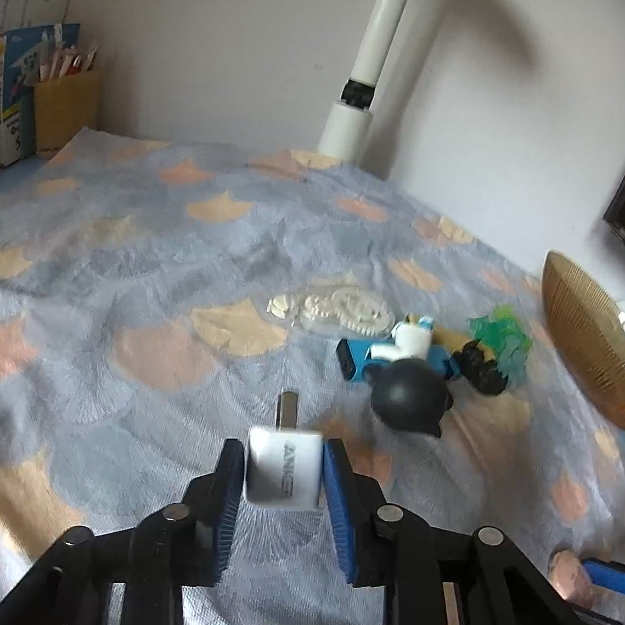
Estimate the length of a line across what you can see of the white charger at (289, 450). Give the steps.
Real size ≈ 2.6 cm
Endpoints: (247, 448), (322, 453)
Size in pixels = √((322 − 247)² + (453 − 448)²) = 75 px
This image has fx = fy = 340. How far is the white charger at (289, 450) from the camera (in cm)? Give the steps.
Distance from the camera = focal length × real size / size in pixels = 340 × 2.6 / 75 = 11.8 cm
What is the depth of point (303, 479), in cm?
11.1
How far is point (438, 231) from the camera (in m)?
0.347
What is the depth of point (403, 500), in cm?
14.4
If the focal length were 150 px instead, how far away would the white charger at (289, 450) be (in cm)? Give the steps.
Distance from the camera = focal length × real size / size in pixels = 150 × 2.6 / 75 = 5.2 cm
